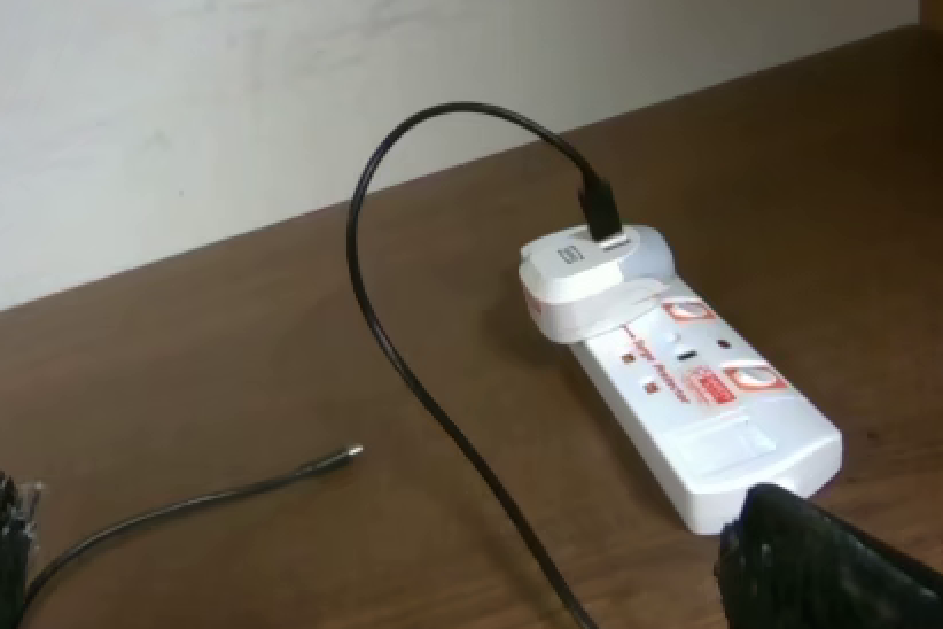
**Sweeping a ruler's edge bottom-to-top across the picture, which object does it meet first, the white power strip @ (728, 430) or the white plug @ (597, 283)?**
the white power strip

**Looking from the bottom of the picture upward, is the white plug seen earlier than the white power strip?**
no

